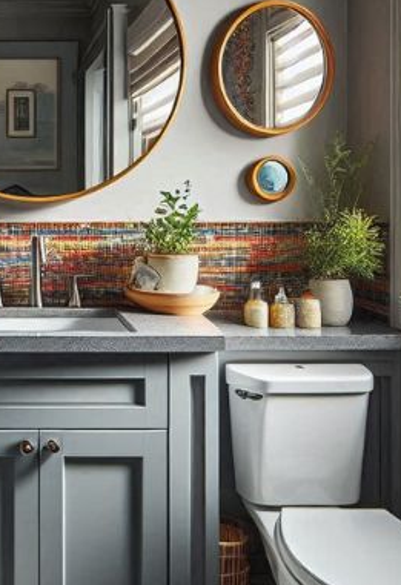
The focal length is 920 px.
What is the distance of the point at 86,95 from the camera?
2.90m

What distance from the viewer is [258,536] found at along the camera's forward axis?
2.73 m

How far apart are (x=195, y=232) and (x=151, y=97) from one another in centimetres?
46

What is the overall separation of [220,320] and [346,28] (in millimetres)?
1067

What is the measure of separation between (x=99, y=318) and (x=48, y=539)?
753 millimetres

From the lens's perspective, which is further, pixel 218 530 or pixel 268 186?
pixel 268 186

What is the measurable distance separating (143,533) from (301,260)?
111 centimetres

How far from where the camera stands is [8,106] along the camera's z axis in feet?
9.52

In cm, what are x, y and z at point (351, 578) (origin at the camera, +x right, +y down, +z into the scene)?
(30, 58, 190)

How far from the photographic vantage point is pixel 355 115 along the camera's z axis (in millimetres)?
3031

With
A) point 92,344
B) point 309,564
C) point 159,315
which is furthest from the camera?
point 159,315

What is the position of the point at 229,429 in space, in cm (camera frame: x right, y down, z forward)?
(8, 39, 268)

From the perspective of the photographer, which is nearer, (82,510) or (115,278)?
(82,510)

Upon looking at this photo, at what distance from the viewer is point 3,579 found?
2.41 m

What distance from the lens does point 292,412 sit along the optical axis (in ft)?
8.09

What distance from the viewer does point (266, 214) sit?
121 inches

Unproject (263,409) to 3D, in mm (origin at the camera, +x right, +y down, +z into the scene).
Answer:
(165, 308, 2461)

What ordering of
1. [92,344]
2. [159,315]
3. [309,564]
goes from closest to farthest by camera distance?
[309,564]
[92,344]
[159,315]

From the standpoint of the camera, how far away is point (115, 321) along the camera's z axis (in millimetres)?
2783

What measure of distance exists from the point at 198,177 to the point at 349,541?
137 centimetres

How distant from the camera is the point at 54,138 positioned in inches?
115

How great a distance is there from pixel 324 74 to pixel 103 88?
735 millimetres

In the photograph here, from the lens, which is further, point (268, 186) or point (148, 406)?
point (268, 186)
